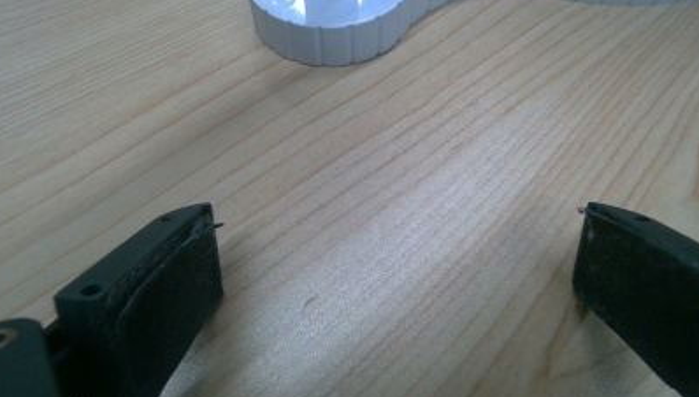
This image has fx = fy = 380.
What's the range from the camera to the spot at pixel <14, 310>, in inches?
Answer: 3.8 in
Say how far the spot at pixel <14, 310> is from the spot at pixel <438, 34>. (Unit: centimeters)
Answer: 15.1 cm
